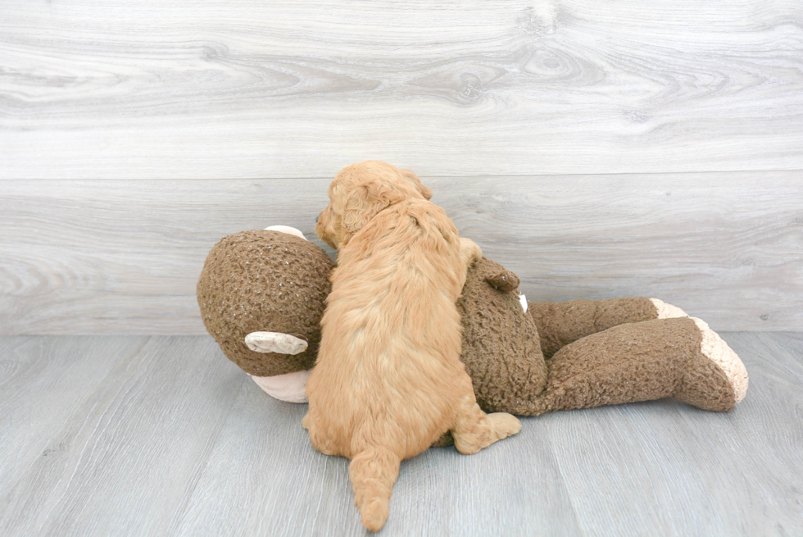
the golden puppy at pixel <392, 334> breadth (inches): 5
